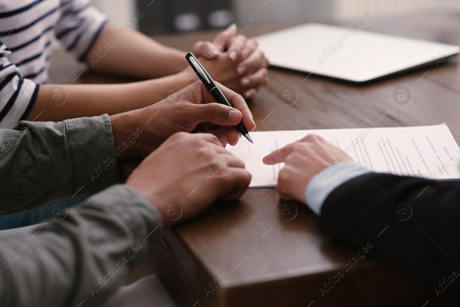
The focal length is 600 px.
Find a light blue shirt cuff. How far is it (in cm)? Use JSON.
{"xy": [330, 182], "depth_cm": 63.9}
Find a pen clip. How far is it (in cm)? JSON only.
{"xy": [199, 69], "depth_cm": 77.4}
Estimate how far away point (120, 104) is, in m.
0.878
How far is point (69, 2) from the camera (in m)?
1.107
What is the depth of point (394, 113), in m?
0.836
